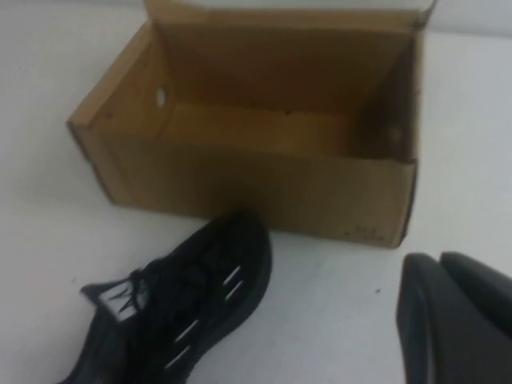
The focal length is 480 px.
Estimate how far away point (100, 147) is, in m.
0.489
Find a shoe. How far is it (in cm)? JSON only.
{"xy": [177, 313], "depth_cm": 41.8}
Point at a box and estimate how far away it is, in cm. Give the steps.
Position in the image: (256, 184)
Opposite edges: (93, 88), (418, 124)
Span in pixels = sqrt((418 - 93)**2 + (124 - 88)**2) = 327 px
Real span ~ 33.2 cm
Distance = focal length * real span / span in pixels = 480 * 33.2 / 327 = 48.7 cm
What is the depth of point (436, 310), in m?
0.085
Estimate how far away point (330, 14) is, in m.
0.574
